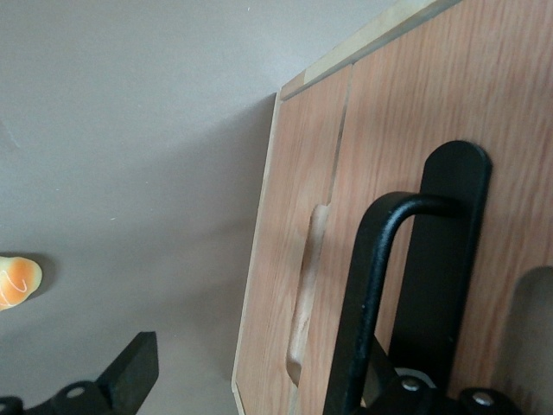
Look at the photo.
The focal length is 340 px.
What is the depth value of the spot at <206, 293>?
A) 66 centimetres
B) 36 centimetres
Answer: B)
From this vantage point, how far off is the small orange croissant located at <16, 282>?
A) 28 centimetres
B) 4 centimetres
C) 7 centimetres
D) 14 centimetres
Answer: A)
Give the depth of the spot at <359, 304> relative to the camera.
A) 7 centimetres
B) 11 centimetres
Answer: B)
